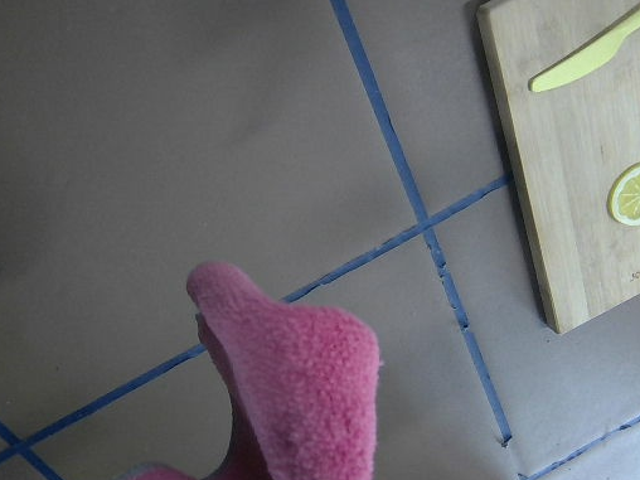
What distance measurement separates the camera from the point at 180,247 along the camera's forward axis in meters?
0.448

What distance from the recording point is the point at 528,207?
1.684 feet

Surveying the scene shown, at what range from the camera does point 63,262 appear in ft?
1.396

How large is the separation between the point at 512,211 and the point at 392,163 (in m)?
0.129

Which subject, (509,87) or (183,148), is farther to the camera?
(509,87)

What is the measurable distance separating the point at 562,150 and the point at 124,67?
0.348 metres

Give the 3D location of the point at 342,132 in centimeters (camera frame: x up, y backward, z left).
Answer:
(8.1, -44.8, -1.6)

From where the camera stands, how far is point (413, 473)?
25.12 inches

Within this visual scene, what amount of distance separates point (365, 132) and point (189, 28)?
150 mm

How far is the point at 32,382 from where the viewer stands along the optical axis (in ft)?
1.501

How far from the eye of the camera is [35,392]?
1.516ft

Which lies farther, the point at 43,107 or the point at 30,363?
the point at 30,363

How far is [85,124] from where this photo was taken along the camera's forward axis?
390mm

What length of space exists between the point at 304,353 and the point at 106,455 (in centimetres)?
43.9

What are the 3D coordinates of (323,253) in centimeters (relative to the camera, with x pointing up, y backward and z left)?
(-1.2, -48.7, -0.2)

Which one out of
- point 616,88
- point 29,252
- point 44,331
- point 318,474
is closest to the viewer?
point 318,474

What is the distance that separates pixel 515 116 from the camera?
46.7 cm

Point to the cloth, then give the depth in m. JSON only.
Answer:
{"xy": [289, 417], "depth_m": 0.141}
